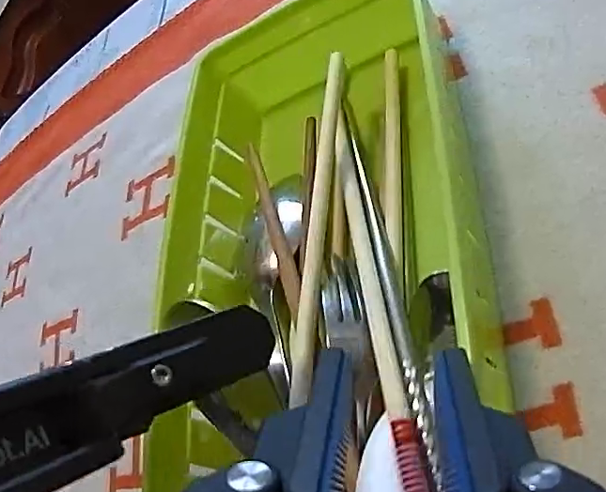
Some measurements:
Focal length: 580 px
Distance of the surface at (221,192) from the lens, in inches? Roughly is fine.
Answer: 10
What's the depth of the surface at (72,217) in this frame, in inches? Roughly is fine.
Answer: 15
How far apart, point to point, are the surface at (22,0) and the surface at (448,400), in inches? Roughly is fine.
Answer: 40
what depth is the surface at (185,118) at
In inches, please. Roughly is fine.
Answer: 10
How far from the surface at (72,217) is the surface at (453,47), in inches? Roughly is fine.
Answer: 11
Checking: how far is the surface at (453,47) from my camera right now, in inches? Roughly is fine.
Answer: 9
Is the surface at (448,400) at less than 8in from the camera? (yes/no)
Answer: Yes
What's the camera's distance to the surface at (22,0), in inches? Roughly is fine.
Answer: 34
